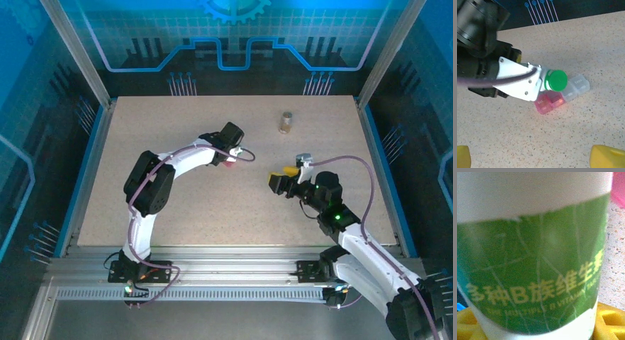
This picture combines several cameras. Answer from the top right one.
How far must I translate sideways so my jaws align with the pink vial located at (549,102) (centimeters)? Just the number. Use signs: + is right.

+4.3

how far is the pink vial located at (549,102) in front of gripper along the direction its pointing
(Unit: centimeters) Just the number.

23.5

